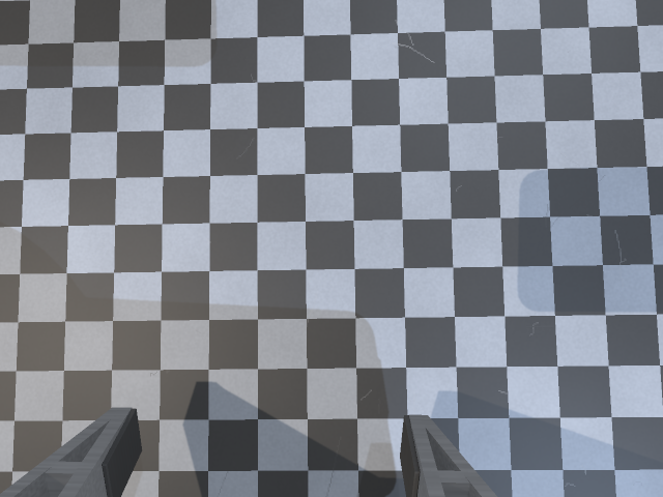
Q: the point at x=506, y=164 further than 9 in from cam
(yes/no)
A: No
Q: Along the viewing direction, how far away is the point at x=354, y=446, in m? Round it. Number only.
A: 0.12
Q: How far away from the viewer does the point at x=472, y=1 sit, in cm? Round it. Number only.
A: 13
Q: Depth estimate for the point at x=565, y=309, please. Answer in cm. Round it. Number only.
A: 12
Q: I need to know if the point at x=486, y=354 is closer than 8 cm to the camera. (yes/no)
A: No
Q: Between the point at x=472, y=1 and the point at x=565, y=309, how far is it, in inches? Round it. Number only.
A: 3
